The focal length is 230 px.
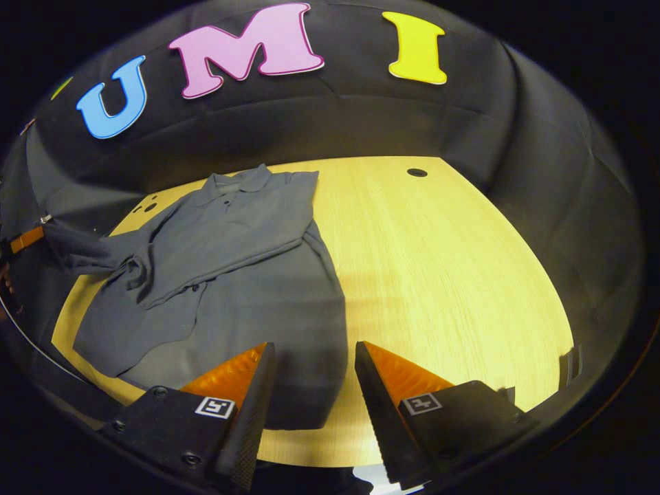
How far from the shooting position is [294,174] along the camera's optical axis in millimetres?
521

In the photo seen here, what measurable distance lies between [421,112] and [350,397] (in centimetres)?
70.2

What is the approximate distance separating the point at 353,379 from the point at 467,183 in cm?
55.9

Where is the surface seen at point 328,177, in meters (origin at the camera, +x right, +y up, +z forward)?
(-0.001, 0.197, 0.524)

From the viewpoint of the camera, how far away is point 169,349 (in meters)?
0.206

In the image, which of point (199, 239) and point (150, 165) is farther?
point (150, 165)

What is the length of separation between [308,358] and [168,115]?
70.7cm

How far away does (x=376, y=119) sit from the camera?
493 millimetres

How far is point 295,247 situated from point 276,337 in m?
0.162

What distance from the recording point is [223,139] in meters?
0.500

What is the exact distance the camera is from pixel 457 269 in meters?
0.283

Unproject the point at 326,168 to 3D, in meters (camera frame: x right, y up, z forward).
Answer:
(-0.006, 0.247, 0.569)

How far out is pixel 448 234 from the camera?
13.39 inches

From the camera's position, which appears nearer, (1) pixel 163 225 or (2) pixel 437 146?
(1) pixel 163 225

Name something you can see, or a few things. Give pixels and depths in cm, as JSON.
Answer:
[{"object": "grey long-sleeved shirt", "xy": [251, 275], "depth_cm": 30.2}, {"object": "light wooden table", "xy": [451, 275], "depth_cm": 27.6}]

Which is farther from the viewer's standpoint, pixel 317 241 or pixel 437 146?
pixel 437 146

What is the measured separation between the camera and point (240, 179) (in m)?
0.575

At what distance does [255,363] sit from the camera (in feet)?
0.352
